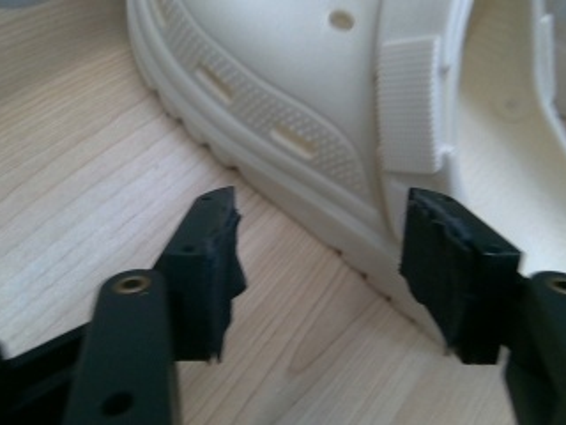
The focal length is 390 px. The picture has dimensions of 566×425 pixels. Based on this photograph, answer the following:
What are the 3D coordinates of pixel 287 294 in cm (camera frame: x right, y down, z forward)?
(0.2, 3.5, 16.4)

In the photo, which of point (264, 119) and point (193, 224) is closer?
point (193, 224)

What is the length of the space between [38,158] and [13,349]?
0.071 m

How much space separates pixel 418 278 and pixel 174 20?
0.409ft

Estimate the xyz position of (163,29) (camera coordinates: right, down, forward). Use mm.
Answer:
(-46, -71, 148)

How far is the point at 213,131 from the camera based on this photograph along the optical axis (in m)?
0.159

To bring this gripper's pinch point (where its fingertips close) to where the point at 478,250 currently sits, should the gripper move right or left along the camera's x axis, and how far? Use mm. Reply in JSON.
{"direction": "right", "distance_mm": 28}

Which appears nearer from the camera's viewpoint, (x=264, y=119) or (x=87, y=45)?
(x=264, y=119)

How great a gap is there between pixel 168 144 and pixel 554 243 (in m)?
0.178

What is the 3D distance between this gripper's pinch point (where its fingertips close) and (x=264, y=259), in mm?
59

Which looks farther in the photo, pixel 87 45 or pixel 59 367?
pixel 87 45

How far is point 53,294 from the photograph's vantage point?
5.46 inches

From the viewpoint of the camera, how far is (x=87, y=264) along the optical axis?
0.145 metres

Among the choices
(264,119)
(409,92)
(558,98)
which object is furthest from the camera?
(558,98)

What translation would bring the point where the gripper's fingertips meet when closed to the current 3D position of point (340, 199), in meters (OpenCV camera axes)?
(0.012, -0.007, 0.036)

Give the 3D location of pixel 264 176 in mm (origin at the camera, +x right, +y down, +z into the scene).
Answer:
(-8, -15, 161)

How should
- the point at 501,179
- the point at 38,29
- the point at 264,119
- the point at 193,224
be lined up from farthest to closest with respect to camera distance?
the point at 501,179, the point at 38,29, the point at 264,119, the point at 193,224

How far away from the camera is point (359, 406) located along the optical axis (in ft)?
0.522

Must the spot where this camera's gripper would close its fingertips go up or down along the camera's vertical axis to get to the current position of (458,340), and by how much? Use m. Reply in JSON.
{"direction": "down", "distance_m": 0.025}

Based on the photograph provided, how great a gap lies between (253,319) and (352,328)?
44 millimetres

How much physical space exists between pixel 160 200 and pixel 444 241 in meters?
0.115

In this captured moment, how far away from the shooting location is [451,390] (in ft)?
0.568

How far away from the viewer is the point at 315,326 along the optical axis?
16.3 centimetres

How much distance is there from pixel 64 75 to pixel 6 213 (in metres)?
0.063

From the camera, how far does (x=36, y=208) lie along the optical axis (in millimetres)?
145

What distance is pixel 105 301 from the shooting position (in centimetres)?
6.6

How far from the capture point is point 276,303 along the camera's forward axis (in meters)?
0.161
